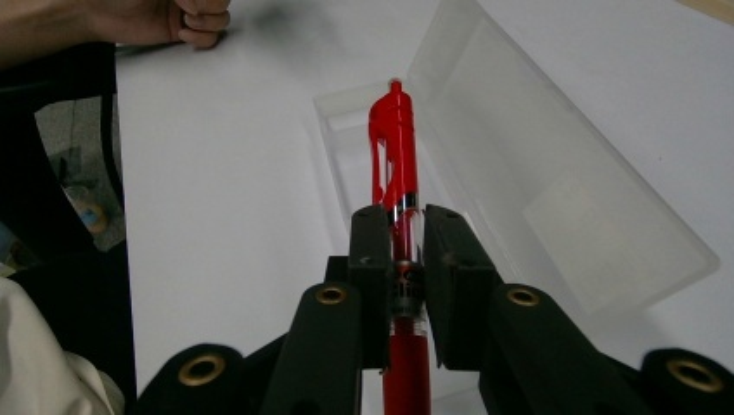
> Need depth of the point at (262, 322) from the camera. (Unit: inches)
7.8 in
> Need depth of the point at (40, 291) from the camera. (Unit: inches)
12.3 in
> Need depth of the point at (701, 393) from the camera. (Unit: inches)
2.0 in
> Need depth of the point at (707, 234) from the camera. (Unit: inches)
8.2 in
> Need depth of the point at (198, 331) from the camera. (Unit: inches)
7.8 in
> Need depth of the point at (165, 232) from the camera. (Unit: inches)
9.3 in
